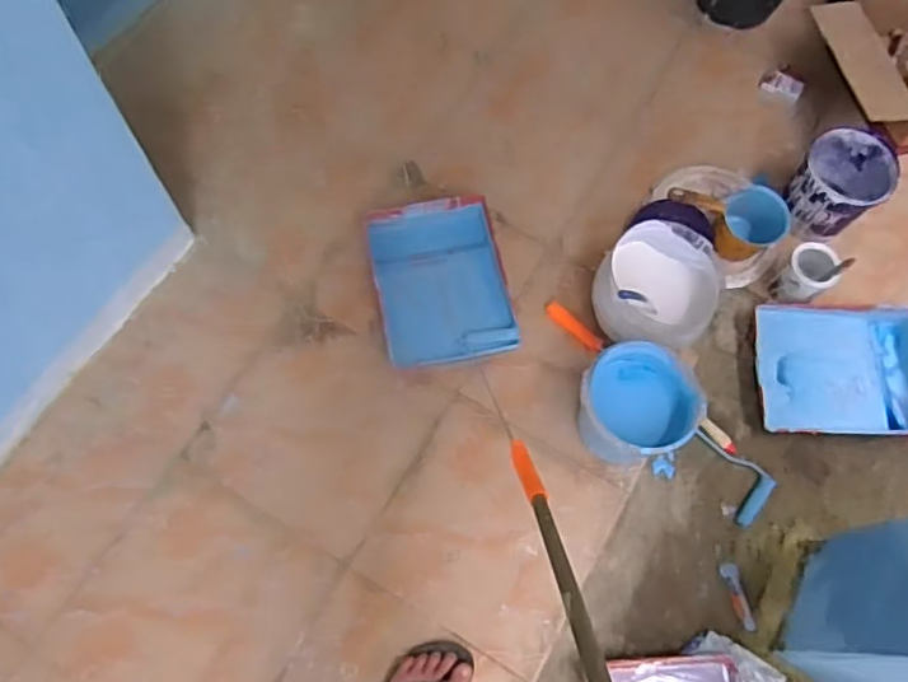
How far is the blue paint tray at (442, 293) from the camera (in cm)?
158.9
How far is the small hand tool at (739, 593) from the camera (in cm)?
139.8
